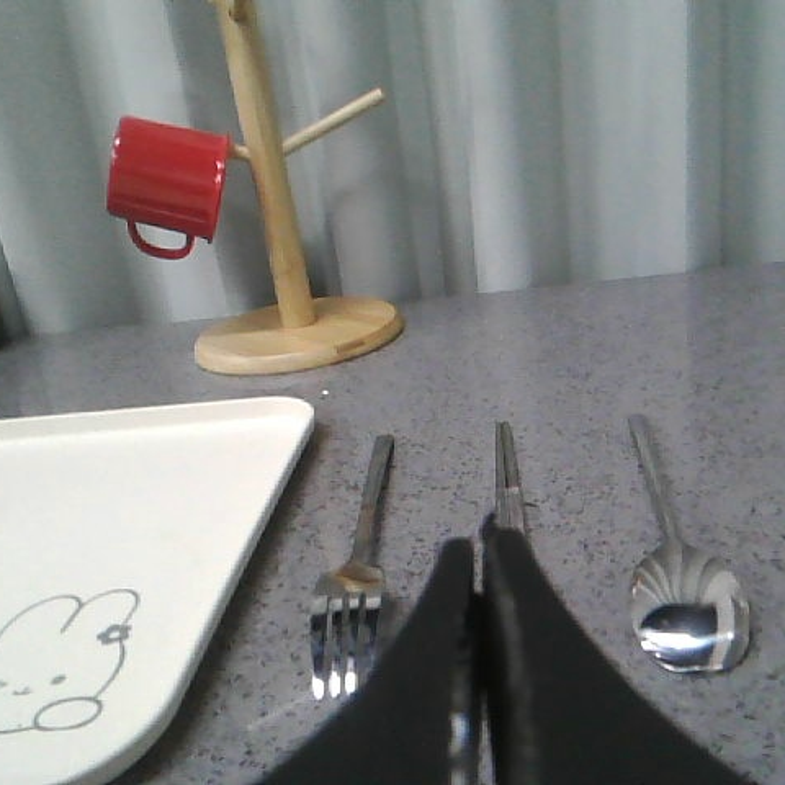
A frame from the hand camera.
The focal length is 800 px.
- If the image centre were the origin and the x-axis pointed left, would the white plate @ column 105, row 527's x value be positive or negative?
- positive
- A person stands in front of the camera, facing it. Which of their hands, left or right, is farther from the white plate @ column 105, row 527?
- left
